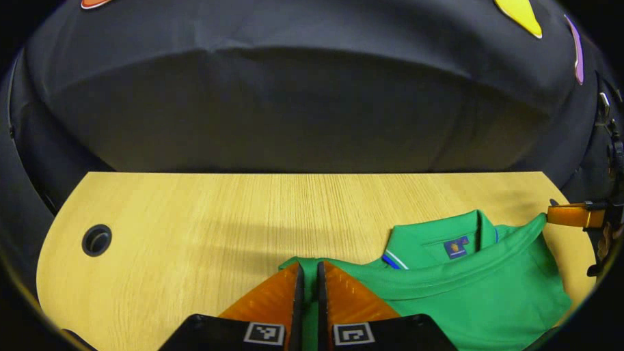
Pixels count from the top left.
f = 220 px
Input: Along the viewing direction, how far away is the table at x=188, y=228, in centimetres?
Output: 19.4
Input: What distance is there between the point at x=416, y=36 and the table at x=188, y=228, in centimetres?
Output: 33.0
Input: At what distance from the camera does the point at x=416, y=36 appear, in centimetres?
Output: 16.7
